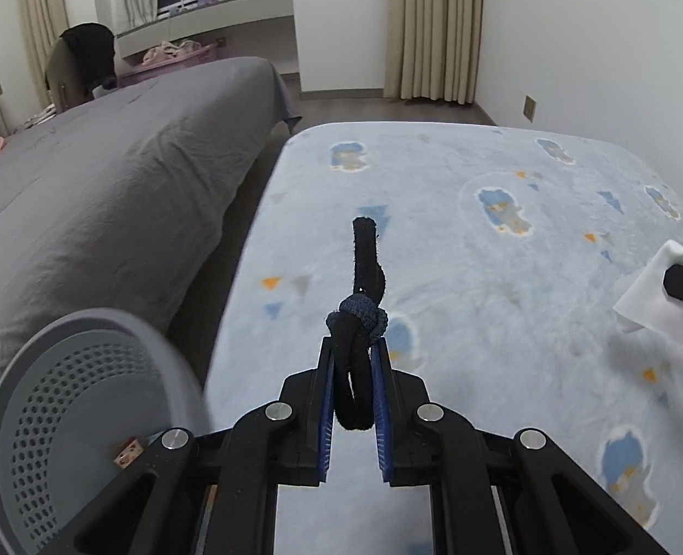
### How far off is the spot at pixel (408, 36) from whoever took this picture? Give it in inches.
Roughly 56.6 in from the viewpoint.

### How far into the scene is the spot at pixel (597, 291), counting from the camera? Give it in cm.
Roughly 24.8 cm.

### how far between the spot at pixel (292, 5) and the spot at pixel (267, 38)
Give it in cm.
I'd say 51.7 cm.

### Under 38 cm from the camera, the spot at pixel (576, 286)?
Yes.

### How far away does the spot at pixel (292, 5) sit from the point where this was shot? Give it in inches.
It's about 61.0 in away.

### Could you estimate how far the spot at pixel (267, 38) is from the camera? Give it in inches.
The spot at pixel (267, 38) sits about 78.3 in away.

